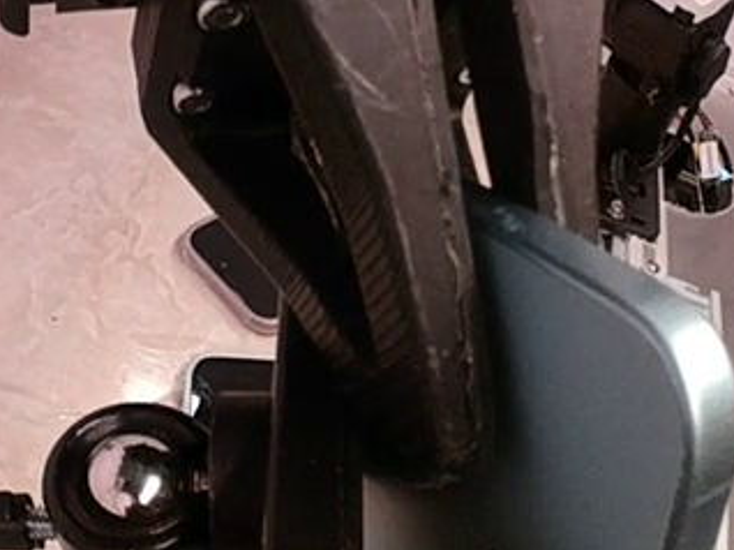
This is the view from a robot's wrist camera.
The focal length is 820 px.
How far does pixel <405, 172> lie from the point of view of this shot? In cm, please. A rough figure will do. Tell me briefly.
Close to 8 centimetres.
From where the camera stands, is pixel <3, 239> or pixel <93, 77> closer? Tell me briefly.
Pixel <3, 239>, I think.
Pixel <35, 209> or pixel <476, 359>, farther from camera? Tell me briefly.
The more distant is pixel <35, 209>.
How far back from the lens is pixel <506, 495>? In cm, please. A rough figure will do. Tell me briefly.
Maybe 9 centimetres.
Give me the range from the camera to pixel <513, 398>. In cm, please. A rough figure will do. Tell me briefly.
Around 9 centimetres.
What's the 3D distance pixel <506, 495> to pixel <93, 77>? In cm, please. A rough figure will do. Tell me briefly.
It's about 48 centimetres.
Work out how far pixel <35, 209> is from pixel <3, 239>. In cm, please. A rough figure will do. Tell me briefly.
Close to 3 centimetres.
